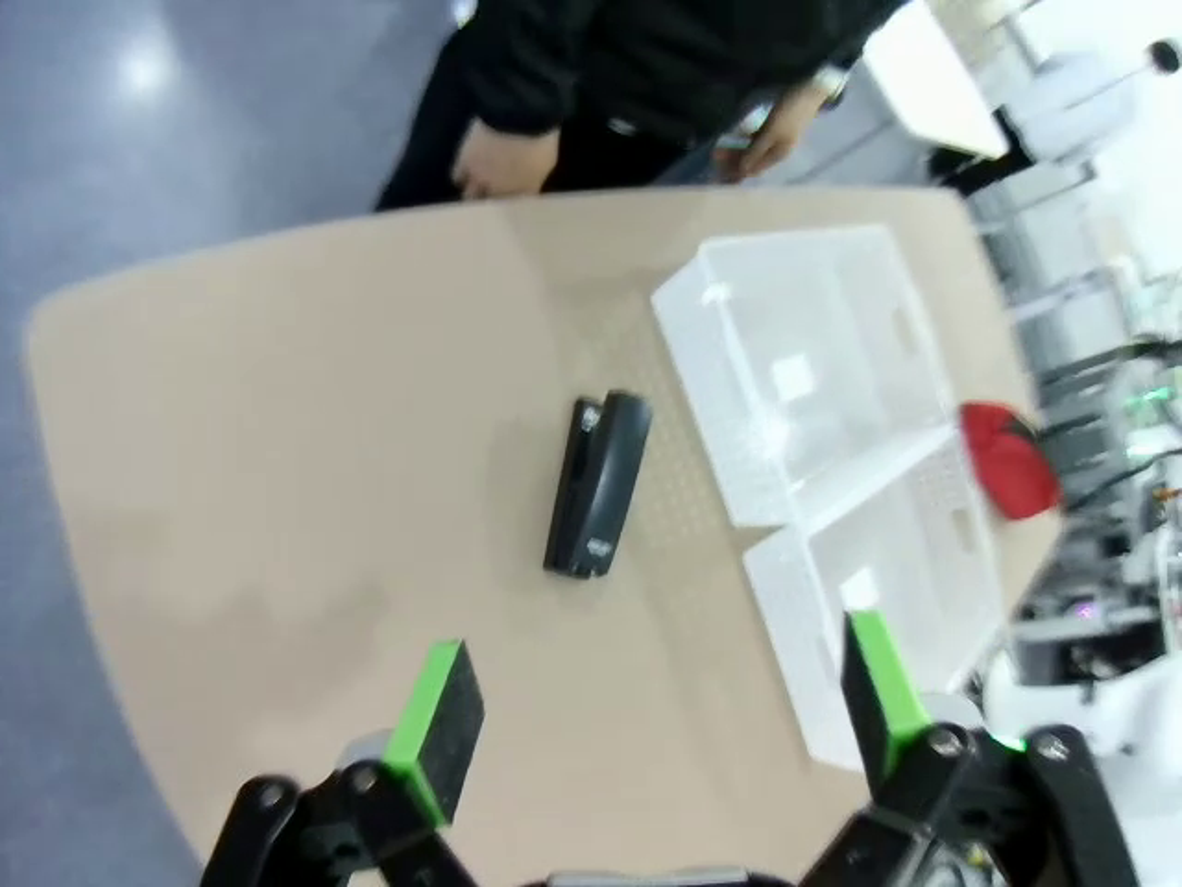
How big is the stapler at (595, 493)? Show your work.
True span ≈ 11.7 cm
Edge pixels: (579, 576), (617, 390)
Span in the image = √((617 - 579)² + (576 - 390)²) = 190 px
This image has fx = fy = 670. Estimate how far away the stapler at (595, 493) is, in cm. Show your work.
Distance = focal length × true span / span in the image = 670 × 11.7 / 190 = 41.3 cm
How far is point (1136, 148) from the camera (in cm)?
242.3
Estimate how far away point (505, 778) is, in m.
0.37
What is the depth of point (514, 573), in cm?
40.7
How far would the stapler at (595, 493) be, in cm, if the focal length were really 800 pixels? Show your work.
Distance = focal length × true span / span in the image = 800 × 11.7 / 190 = 49.3 cm
